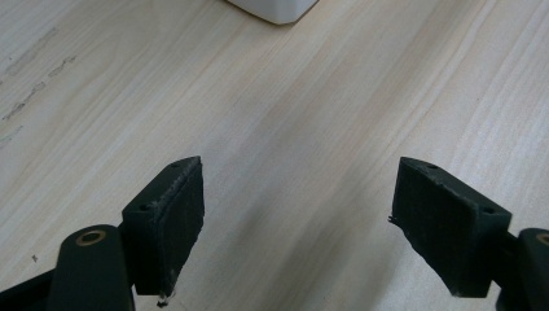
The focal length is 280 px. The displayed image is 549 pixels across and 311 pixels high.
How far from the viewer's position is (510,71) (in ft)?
0.473

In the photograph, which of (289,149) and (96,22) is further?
(96,22)

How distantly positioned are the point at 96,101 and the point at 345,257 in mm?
154

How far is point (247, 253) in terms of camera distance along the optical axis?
0.414 ft

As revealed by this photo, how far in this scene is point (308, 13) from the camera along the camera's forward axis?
163 millimetres

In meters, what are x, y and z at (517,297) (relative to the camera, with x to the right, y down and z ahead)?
(0.053, 0.031, 0.061)

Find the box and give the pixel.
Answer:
(275, 7)

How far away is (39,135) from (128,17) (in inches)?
3.38

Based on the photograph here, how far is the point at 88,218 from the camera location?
136 mm

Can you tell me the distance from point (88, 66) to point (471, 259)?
0.654ft

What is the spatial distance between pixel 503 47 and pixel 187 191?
0.576 ft

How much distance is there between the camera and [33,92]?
6.32 inches

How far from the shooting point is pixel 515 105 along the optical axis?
139 mm

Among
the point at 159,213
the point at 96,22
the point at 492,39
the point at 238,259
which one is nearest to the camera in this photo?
the point at 159,213

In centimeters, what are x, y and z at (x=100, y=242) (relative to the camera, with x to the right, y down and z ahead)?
(-3.9, 2.0, 6.3)

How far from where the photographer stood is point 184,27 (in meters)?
0.166

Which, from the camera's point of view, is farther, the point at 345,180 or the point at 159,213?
the point at 345,180

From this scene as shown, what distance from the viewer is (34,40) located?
17.2 cm
